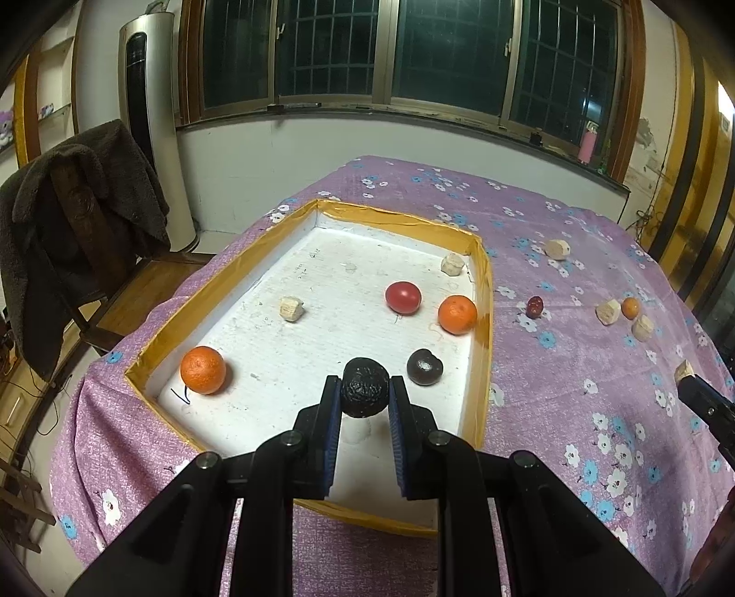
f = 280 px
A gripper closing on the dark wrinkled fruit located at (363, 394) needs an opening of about 1.9 cm.
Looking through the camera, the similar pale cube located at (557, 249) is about 35.3 cm away.
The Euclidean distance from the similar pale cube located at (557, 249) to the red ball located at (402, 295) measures 29.6 cm.
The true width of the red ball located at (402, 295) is 3.2 cm.
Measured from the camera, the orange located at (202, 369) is 16.4 cm away.
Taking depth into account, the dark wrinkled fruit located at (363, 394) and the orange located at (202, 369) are 12.1 cm apart.
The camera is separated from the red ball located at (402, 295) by 24.2 cm.
